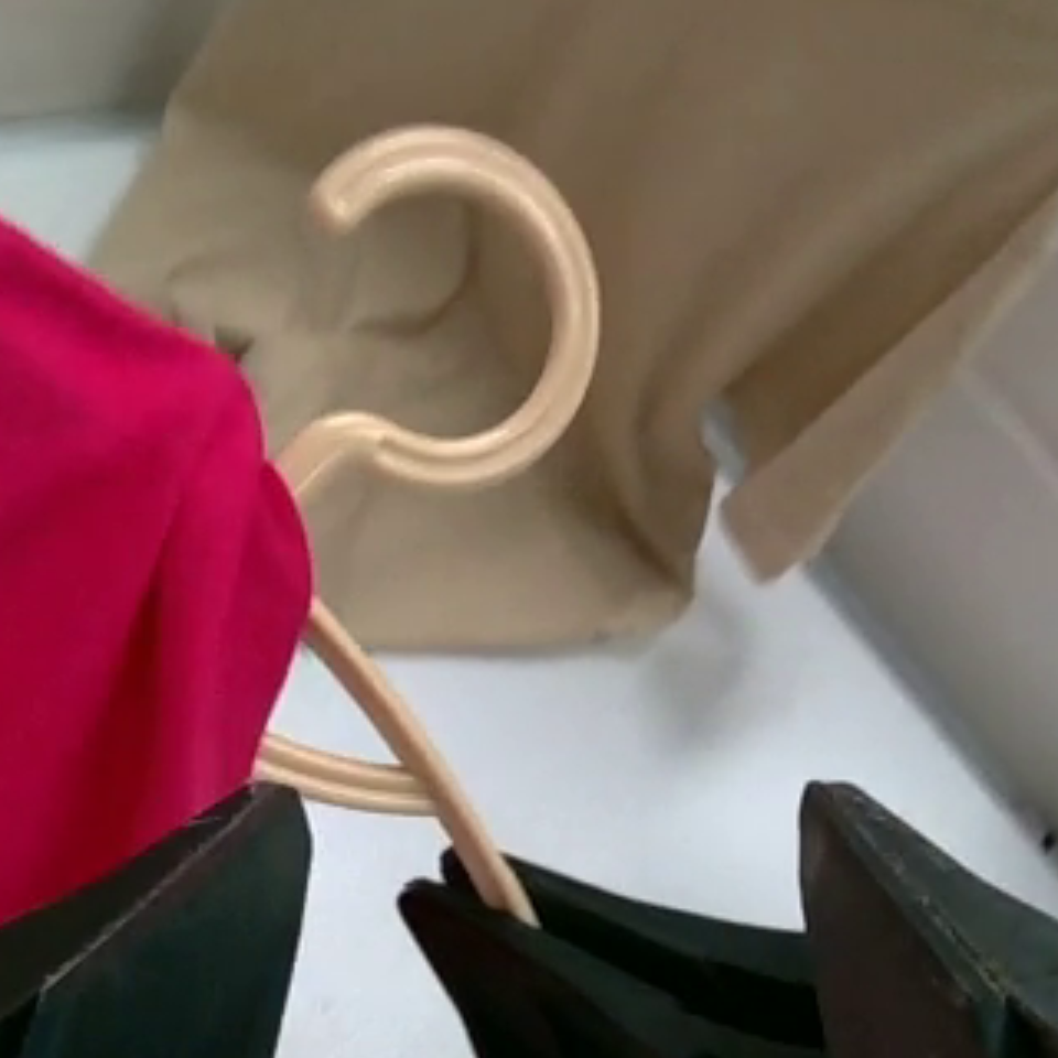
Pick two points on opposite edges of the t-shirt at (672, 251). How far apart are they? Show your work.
Physical span ≈ 46.2 cm
Opposite edges: (100, 251), (1049, 251)
Span in pixels = 1049 - 100 = 949 px
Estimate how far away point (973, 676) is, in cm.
85.9
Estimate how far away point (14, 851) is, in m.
0.204
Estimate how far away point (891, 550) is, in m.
0.861
